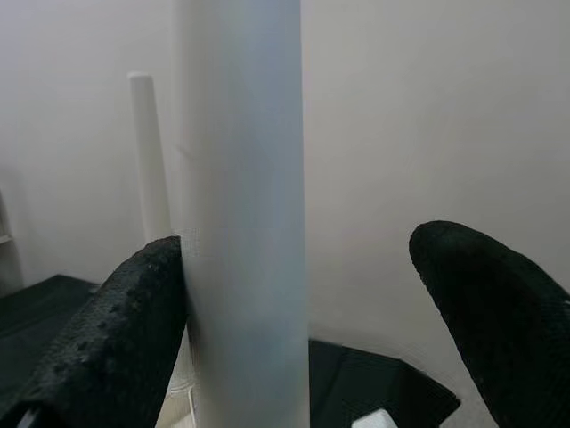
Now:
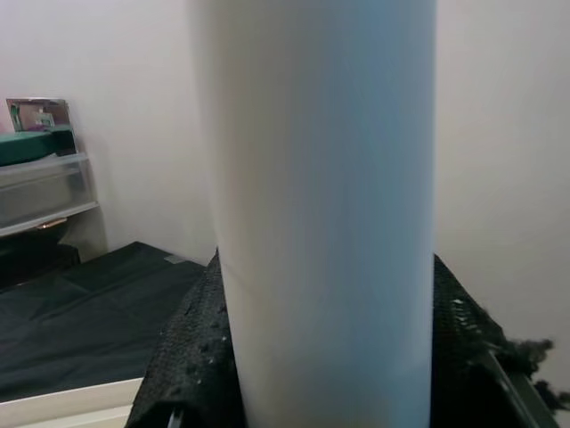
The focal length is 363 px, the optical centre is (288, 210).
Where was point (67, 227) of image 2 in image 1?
out of view
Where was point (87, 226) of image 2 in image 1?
[1, 262]
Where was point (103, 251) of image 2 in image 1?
[19, 286]
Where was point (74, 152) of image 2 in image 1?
out of view
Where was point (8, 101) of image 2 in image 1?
out of view
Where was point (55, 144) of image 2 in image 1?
out of view
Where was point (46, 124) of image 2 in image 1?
out of view
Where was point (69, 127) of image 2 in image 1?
out of view
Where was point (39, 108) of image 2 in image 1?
out of view
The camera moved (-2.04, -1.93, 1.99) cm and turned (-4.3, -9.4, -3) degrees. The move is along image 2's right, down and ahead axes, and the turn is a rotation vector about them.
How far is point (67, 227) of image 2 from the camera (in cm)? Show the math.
Match in image 1: out of view, so can't triangulate
Depth: about 92.3 cm
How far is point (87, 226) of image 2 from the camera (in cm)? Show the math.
Match in image 1: (1, 262)
Lens distortion: small
With the camera's turn undone = (1, 262) rotated by (4.3, 9.4, 3) degrees = (87, 219)
Disparity in y = 219 - 226 = -7 px, too small to triangulate
Depth: about 92.8 cm
